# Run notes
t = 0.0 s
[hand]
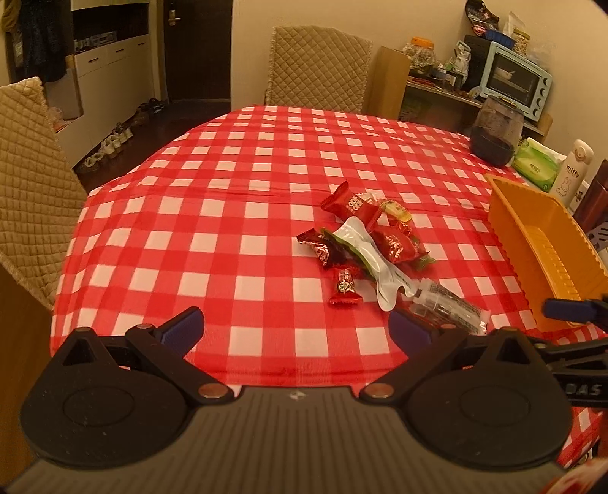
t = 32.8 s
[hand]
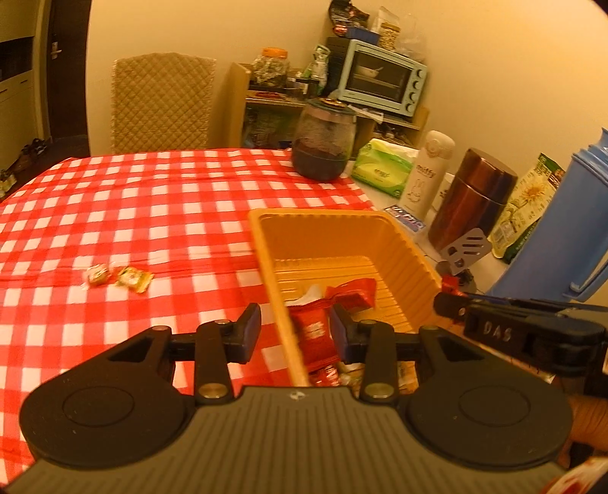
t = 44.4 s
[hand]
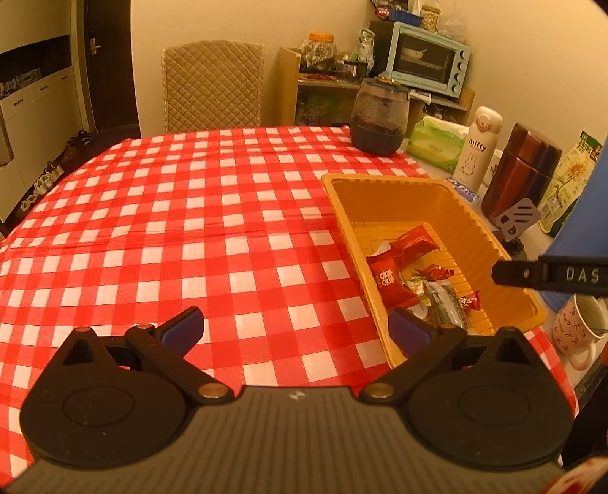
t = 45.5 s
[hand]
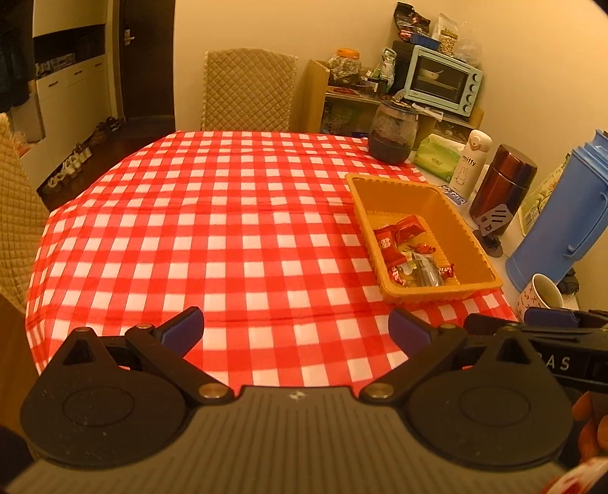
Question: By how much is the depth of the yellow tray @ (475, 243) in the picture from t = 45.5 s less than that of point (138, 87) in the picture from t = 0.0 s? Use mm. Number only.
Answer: 1761

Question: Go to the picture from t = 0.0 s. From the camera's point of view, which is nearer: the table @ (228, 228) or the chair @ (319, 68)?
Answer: table

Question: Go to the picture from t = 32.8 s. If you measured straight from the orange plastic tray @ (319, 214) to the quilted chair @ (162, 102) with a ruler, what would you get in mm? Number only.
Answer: 966

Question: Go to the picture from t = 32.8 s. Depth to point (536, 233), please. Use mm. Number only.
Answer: 301

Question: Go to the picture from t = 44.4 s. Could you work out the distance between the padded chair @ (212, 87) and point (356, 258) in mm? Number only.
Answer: 1077

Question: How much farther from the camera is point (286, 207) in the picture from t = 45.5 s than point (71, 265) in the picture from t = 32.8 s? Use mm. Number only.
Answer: 228

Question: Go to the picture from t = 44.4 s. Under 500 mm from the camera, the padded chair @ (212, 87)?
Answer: no

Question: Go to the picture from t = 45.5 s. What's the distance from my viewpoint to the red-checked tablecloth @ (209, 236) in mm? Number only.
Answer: 436

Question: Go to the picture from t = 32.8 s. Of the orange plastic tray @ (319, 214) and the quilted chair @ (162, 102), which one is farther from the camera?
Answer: quilted chair

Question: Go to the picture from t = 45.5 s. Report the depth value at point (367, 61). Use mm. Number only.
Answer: 1304

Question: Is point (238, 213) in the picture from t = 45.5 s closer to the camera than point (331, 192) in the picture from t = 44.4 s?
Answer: no

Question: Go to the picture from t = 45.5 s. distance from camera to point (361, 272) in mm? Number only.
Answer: 421

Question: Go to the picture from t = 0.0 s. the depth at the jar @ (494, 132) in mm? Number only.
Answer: 506

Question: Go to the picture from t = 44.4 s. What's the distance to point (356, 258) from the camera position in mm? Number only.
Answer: 259

